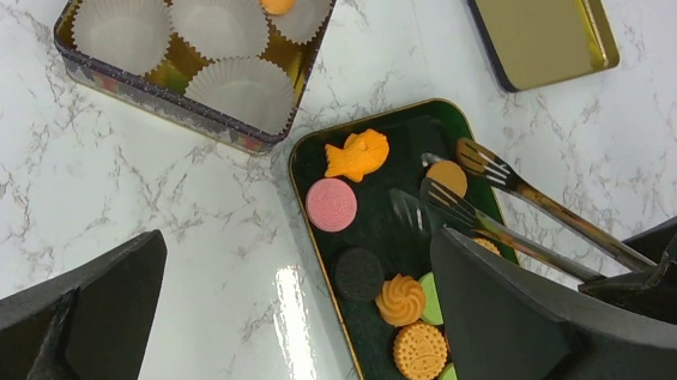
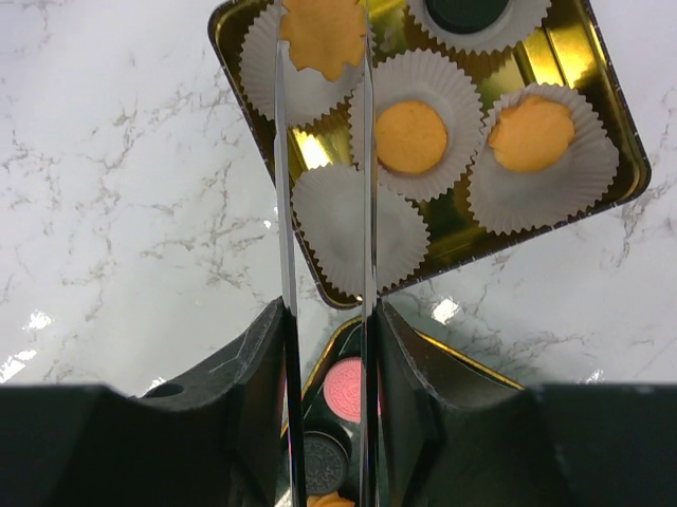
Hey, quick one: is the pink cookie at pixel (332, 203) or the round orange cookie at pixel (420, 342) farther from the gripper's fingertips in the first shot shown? The round orange cookie.
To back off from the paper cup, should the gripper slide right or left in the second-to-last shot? Right.
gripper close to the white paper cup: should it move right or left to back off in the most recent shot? Left.
